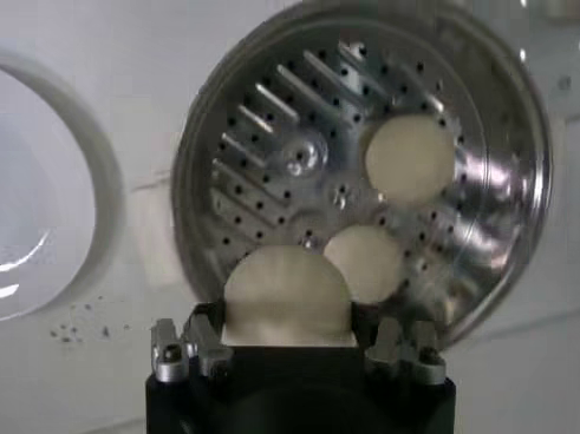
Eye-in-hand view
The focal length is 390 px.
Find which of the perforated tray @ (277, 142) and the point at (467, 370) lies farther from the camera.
The farther one is the point at (467, 370).

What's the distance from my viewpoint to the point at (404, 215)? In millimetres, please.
It's about 387 mm away.

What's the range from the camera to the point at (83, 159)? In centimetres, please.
Depth: 44.3 cm.

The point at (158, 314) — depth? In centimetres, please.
About 53.1 cm.

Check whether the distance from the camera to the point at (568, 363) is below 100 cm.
yes

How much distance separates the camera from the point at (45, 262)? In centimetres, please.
Roughly 47.8 cm from the viewpoint.

